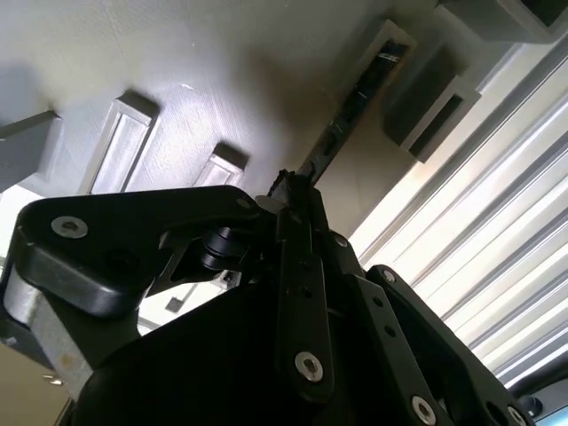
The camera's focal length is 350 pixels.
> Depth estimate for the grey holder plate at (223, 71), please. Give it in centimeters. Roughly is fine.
About 15 cm.
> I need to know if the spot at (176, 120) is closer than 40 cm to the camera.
Yes.
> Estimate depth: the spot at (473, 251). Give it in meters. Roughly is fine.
About 0.22 m.
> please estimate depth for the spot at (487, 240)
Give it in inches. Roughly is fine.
About 8 in.
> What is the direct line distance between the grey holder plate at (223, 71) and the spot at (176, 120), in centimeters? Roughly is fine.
About 3 cm.
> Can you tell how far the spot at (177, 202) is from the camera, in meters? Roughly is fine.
About 0.09 m.
